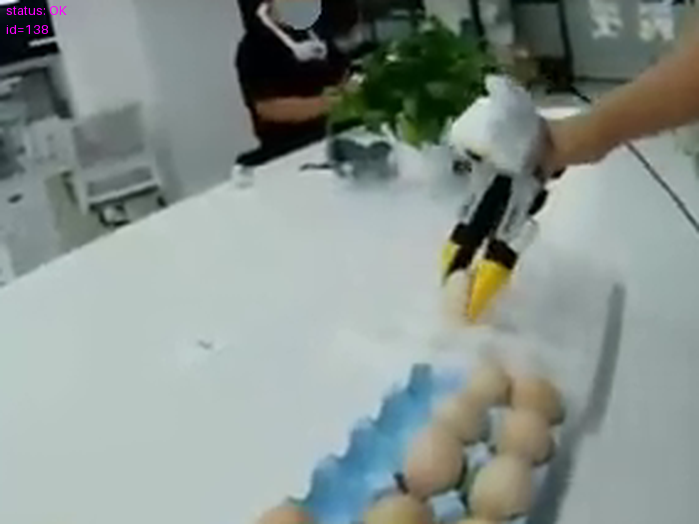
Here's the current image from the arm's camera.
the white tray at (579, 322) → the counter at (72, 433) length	20.8 inches
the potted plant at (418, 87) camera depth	38.5 inches
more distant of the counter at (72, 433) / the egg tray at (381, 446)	The counter
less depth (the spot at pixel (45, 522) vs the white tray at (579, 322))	The spot at pixel (45, 522)
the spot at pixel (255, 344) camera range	22.2 inches
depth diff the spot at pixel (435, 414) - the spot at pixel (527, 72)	-227.5 inches
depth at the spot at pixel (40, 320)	27.2 inches
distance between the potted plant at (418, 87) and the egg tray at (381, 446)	30.6 inches
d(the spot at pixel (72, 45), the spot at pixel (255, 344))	152.3 inches
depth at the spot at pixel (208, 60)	132.6 inches
